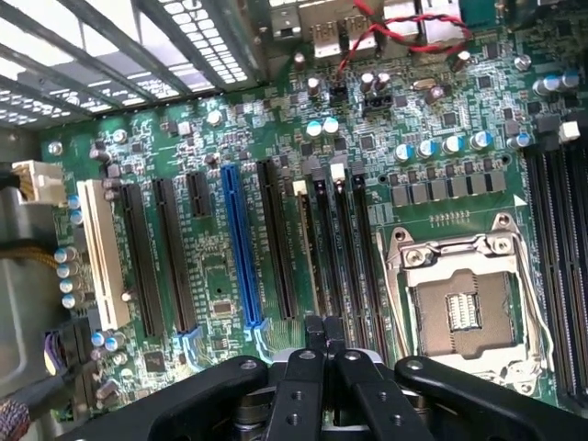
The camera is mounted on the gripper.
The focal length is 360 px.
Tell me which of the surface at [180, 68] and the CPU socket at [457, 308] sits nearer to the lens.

The surface at [180, 68]

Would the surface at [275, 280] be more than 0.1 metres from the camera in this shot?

Yes

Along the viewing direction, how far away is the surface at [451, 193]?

~0.193 metres

